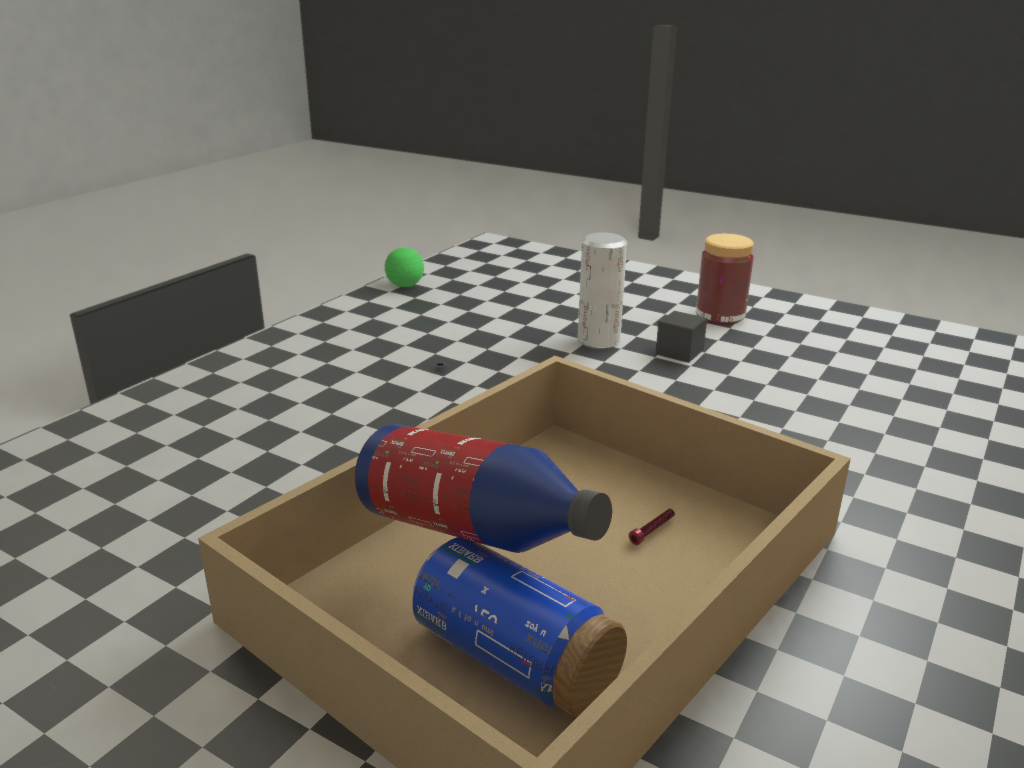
What's the depth to the bottle at (x=475, y=489)?
about 56.5 centimetres
What depth would a depth sensor at the camera report for the bolt at (x=650, y=527)?
about 72.4 centimetres
Am I right that the spot at pixel (x=587, y=735) is closer to the camera than the cube at (x=681, y=336), or not?
yes
I want to know how far the jar at (x=725, y=278) is from the spot at pixel (x=545, y=704).
about 69.2 centimetres
Tell me how far it is between the bolt at (x=650, y=527) and the bottle at (x=475, y=489).
about 21.7 centimetres
What distance separates the cube at (x=681, y=336) from the spot at pixel (x=669, y=315)?
about 3.9 centimetres
how far away is the jar at (x=725, y=278) from the camera in this shot
about 111.3 centimetres
Camera distance of the spot at pixel (x=173, y=560)?
about 69.9 centimetres
